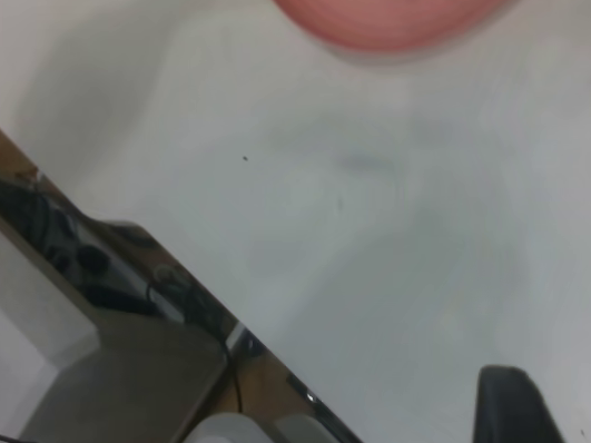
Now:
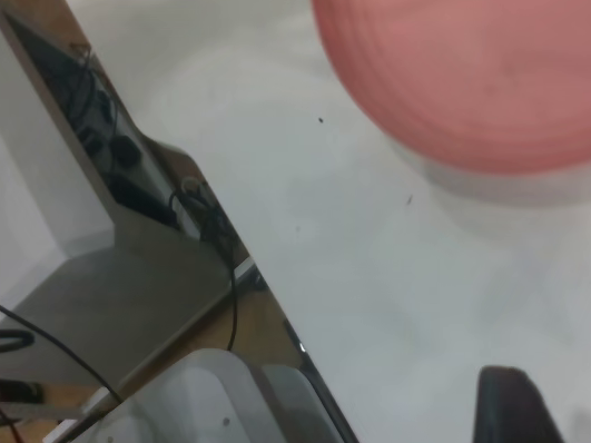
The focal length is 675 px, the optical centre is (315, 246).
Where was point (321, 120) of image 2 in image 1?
[245, 158]
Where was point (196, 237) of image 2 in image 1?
[180, 321]
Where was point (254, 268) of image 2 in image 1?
[245, 333]
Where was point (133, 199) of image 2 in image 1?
[110, 301]
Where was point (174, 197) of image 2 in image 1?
[150, 289]
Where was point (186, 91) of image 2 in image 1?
[121, 169]
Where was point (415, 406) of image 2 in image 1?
[396, 387]
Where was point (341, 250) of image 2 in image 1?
[294, 268]
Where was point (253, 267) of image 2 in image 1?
[244, 333]
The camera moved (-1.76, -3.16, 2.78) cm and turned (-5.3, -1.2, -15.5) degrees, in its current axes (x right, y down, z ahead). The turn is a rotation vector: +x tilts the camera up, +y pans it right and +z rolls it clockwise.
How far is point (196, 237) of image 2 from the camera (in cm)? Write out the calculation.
Same point in image 1: (180, 321)
Lens distortion: small
Corrected for the turn = (180, 321) rotated by (5.3, 1.2, 15.5) degrees = (188, 222)
Parallax in y = 222 - 237 = -15 px
Pixels from centre = 222 - 246 = -24 px
Depth = (focal length * move down - pixels from centre * move ahead) / parallax = (675 * (-3.16) - (-24) * 2.78) / (-15) = (-2133 - (-66.72)) / (-15) = -2066.28 / (-15) = 137.8 cm
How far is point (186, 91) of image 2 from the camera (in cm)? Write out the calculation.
Same point in image 1: (121, 169)
Lens distortion: small
Corrected for the turn = (121, 169) rotated by (5.3, 1.2, 15.5) degrees = (169, 58)
Parallax in y = 58 - 91 = -33 px
Pixels from centre = 58 - 246 = -188 px
Depth = (focal length * move down - pixels from centre * move ahead) / parallax = (675 * (-3.16) - (-188) * 2.78) / (-33) = (-2133 - (-522.64)) / (-33) = -1610.36 / (-33) = 48.8 cm
